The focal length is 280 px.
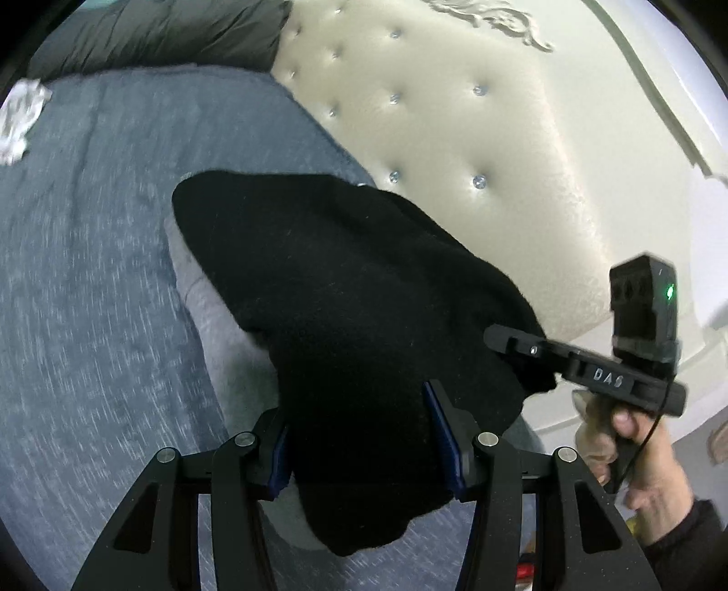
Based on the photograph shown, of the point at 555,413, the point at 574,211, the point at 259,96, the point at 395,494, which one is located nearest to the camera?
the point at 395,494

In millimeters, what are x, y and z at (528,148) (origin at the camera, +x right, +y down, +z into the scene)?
(205, -203, 263)

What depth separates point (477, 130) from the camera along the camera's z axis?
0.970 ft

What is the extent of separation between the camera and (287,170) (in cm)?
34.8

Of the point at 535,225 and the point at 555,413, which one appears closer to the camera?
the point at 535,225

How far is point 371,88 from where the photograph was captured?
363 mm

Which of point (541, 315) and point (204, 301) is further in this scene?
point (541, 315)

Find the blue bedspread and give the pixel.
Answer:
(91, 282)

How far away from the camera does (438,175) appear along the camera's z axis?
1.161 feet

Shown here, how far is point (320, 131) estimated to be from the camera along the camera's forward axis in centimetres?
44.8

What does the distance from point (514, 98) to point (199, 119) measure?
1.533 ft

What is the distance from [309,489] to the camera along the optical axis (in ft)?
0.29

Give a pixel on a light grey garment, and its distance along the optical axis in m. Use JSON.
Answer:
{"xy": [209, 314], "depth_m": 0.158}

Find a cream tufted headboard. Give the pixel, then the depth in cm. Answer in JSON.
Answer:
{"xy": [455, 137], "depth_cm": 31.8}

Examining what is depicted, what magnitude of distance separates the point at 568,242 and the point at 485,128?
0.597 feet

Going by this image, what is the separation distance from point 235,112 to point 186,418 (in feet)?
1.59

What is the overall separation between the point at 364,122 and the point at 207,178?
30.4cm

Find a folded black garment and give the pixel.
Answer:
(346, 291)

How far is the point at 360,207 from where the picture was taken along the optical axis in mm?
227

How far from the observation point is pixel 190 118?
30.6 centimetres

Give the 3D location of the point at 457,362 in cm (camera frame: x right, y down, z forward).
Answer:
(5.3, 3.0, 15.3)
